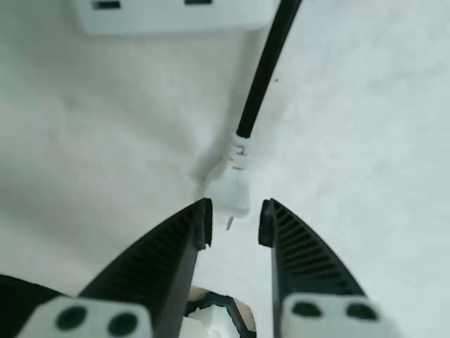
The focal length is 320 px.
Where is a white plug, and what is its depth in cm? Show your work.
Position in the image: (227, 189)
Edges: (209, 181), (248, 182)
Size in pixels = sqrt((248 - 209)^2 + (182 - 181)^2) = 39 px
Real size ≈ 1.7 cm
Depth = focal length * real size / size in pixels = 320 * 1.7 / 39 = 13.9 cm
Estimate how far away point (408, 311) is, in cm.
20.5
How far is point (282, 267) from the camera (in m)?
0.093
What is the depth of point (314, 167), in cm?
13.3
